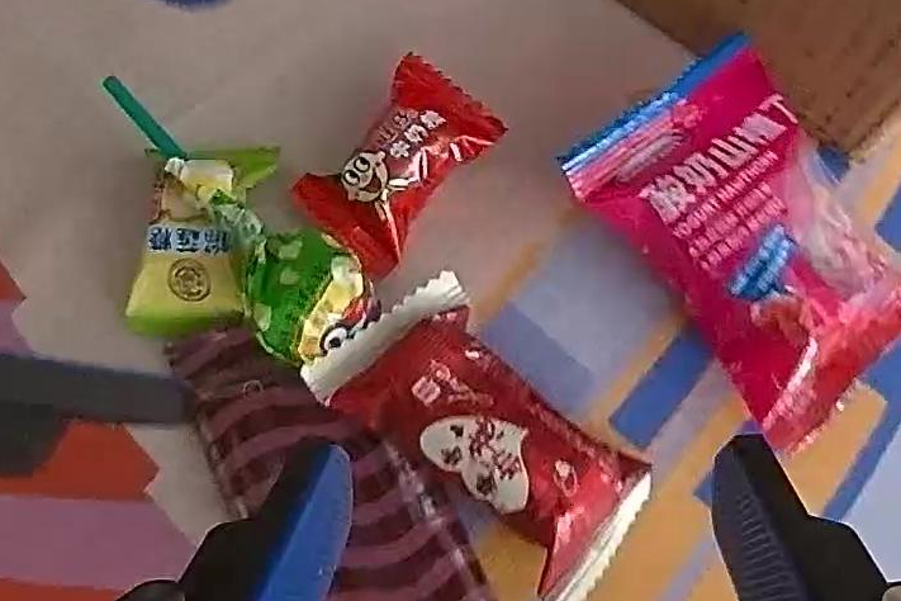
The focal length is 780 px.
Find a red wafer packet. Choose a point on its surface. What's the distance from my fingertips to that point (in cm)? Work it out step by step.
Where the fingertips would meet: pixel (537, 454), depth ≈ 12.9 cm
Red wafer packet: pixel (409, 375), depth ≈ 13.2 cm
Forward = object depth − fingertip depth = 13.2 − 12.9 = 0.3 cm
Right of the fingertips ≈ -2.2 cm
Down from the fingertips ≈ -1.3 cm
Total distance = √(forward² + right² + down²) = √(0.3² + (-2.2)² + (-1.3)²) = 2.6 cm
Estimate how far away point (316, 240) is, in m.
0.14
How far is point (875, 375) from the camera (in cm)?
16.4
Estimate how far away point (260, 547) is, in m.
0.09
